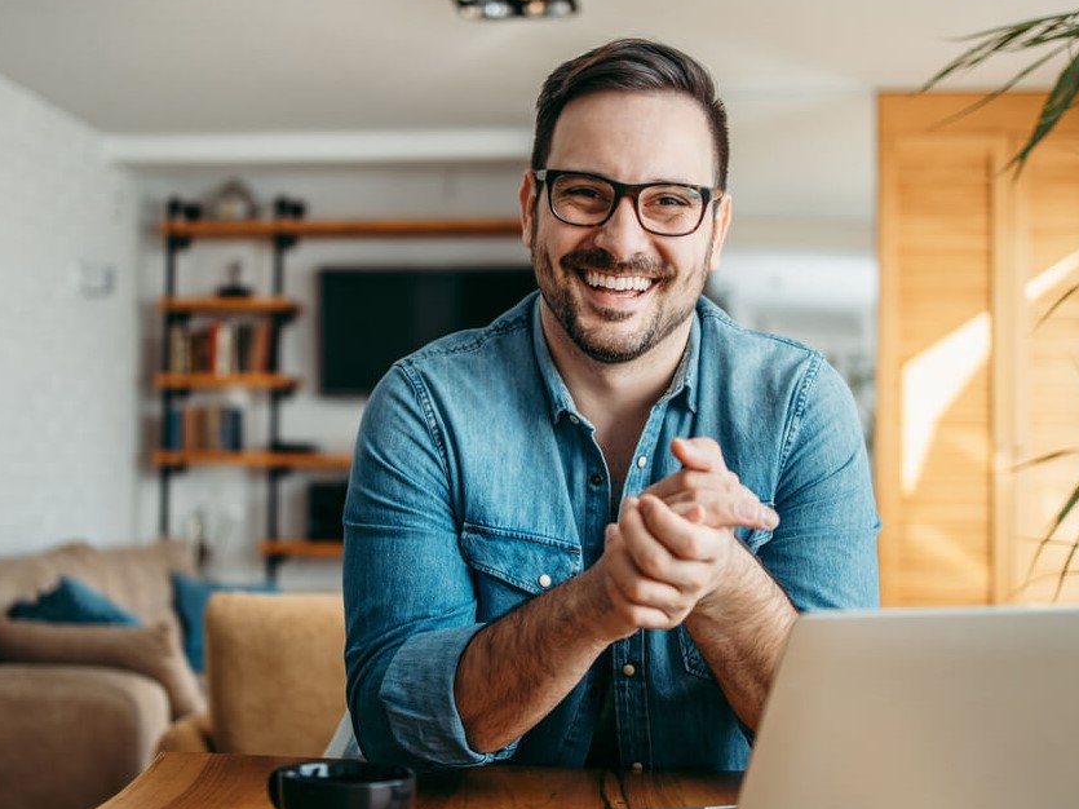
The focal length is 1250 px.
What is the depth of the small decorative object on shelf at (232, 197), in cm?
592.6
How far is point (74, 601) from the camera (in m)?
3.770
